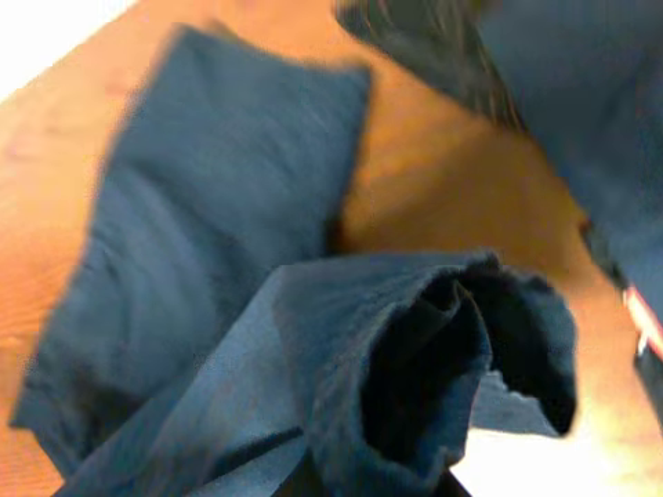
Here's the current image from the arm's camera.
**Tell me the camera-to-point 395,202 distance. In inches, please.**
14.2 in.

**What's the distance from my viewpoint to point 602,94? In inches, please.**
10.8 in.

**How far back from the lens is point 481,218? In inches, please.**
12.9 in.

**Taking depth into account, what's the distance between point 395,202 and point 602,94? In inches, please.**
6.4 in.

